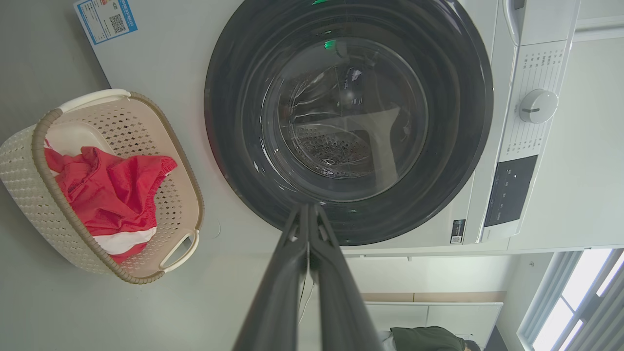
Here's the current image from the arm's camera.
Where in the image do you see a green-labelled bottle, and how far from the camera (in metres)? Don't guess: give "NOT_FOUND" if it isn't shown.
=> NOT_FOUND
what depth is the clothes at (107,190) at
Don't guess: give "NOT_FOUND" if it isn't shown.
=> approximately 0.342 m
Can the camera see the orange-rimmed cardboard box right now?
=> no
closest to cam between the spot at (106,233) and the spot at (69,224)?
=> the spot at (69,224)
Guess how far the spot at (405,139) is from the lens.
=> approximately 0.419 m
